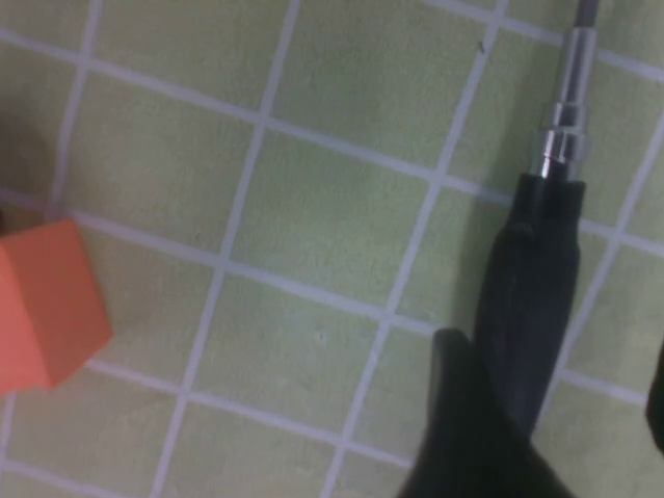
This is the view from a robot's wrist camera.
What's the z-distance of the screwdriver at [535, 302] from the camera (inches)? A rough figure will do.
6
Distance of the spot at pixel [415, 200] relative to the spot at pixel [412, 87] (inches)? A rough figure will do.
1
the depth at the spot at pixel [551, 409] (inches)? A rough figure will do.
7
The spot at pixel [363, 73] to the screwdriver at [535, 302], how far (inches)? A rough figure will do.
3
